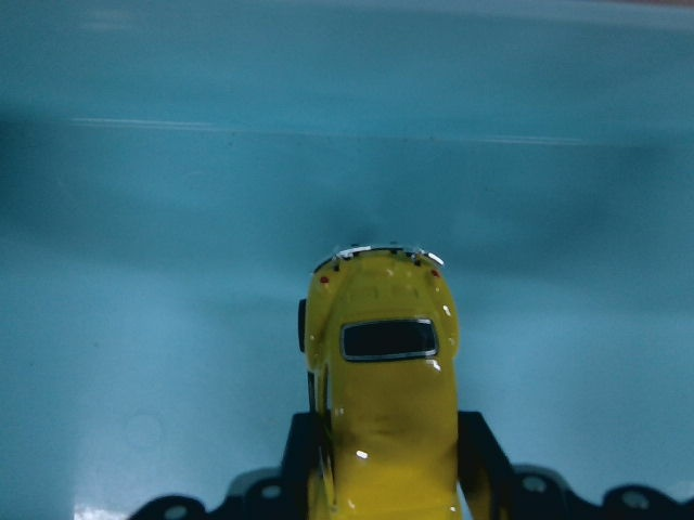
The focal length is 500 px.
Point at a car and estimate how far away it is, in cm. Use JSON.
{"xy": [380, 333], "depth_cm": 13.6}
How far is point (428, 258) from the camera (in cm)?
15.2
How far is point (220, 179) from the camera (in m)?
0.183
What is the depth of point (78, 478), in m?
0.188
